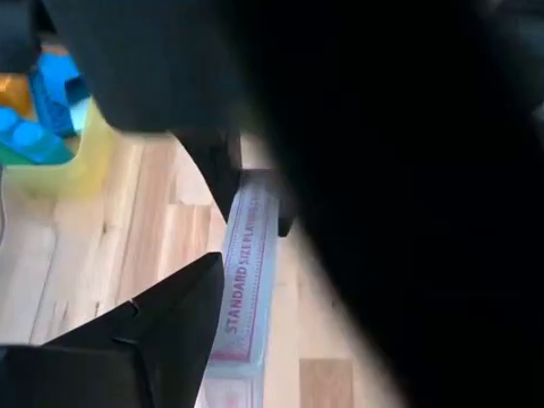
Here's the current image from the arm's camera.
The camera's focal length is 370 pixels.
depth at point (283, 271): 13.8 in.
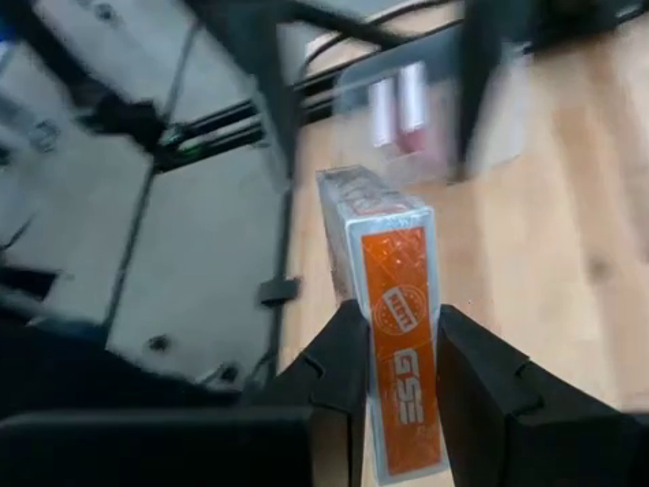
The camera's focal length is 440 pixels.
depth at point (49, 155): 127.6 in.
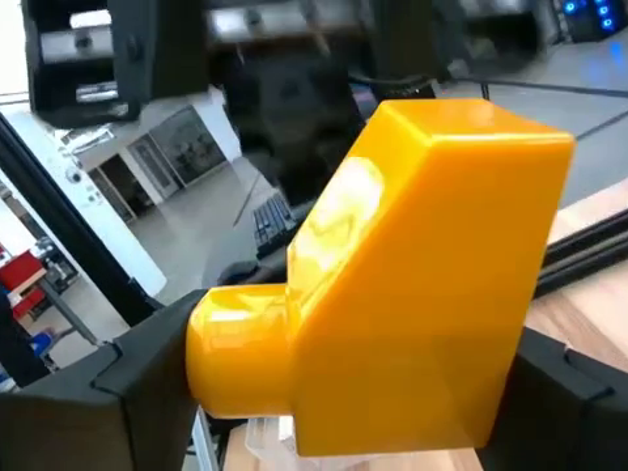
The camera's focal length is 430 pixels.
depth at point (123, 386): 2.3 in.
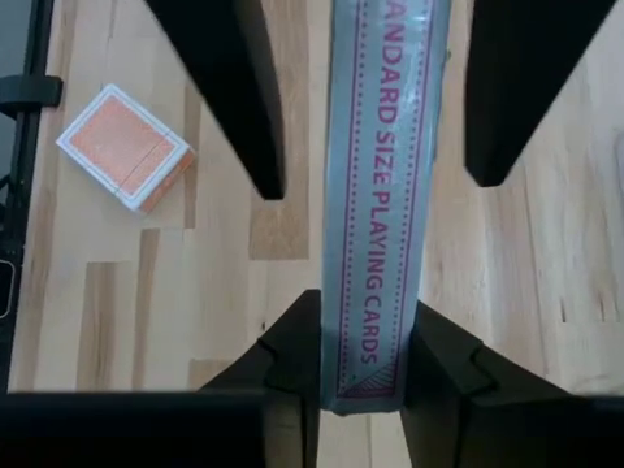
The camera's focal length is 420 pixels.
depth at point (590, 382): 11.2 in.
